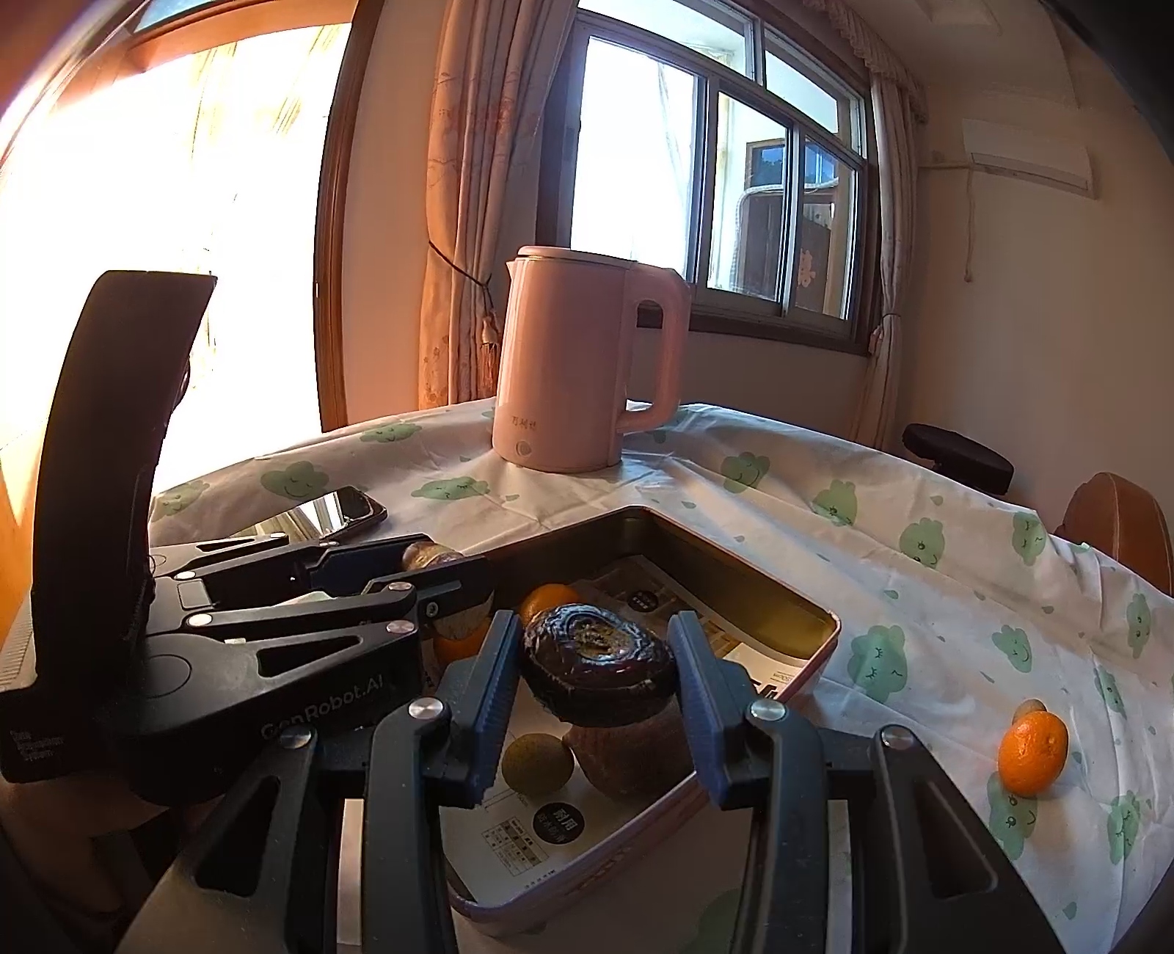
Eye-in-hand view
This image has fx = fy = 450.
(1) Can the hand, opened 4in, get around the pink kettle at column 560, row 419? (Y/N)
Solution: N
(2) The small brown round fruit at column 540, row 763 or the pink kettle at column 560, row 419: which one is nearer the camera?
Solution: Should be the small brown round fruit.
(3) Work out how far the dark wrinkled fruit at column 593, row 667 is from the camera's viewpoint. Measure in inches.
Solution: Somewhere near 4.1in.
